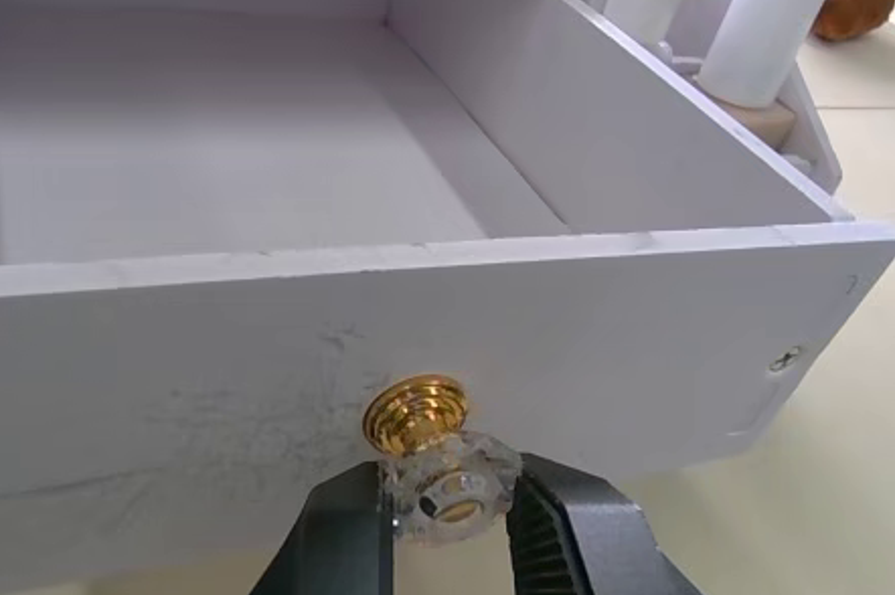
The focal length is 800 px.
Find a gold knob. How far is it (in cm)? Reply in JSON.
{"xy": [420, 411], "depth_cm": 9.5}
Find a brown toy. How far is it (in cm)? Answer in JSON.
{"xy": [859, 3], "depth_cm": 55.0}
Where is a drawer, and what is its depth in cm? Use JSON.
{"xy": [100, 221], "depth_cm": 14.5}
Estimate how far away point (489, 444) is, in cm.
9.2
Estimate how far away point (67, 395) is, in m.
0.08
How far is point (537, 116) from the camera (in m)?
0.19
